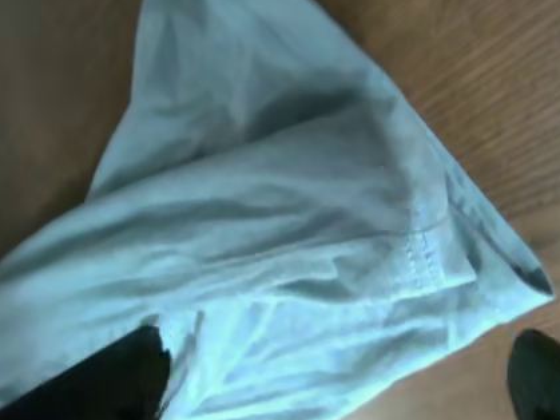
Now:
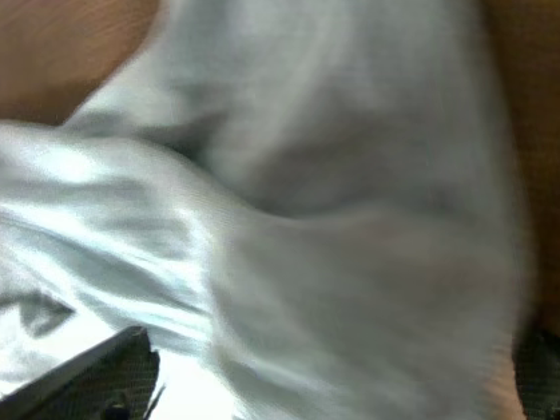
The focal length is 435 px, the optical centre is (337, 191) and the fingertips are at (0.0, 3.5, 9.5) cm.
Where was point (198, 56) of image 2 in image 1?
[167, 89]
